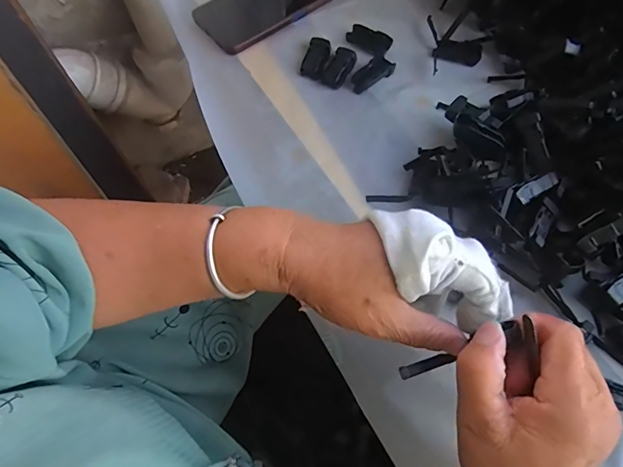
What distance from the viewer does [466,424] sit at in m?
0.213

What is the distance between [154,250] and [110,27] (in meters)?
0.529

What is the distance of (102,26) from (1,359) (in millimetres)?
581

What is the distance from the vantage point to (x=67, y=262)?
253mm

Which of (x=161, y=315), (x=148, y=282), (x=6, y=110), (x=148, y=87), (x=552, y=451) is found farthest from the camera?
(x=148, y=87)

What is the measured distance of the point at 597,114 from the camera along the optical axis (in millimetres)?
326

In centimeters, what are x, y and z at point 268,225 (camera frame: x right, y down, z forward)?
(-2.5, -0.5, 25.5)

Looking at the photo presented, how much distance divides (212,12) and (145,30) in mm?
188

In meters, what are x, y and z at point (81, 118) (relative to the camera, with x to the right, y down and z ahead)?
(-0.318, -0.160, 0.625)

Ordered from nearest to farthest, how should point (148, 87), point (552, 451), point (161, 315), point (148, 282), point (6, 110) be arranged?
point (552, 451) → point (148, 282) → point (161, 315) → point (6, 110) → point (148, 87)

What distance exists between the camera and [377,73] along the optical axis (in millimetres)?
424

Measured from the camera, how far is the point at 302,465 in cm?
44.9

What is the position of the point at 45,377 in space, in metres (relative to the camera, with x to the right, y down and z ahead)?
(-0.135, 0.073, 0.230)

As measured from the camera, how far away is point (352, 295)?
22.9cm

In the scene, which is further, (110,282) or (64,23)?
(64,23)

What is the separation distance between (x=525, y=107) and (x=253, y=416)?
413 mm

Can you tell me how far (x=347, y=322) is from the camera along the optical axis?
0.786 ft

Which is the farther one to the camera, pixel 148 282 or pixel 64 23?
pixel 64 23

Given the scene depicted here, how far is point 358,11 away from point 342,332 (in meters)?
0.354

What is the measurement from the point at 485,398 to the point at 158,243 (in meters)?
0.201

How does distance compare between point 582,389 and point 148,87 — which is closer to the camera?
point 582,389

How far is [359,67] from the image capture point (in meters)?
0.430

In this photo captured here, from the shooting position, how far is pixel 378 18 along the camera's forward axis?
0.469 m
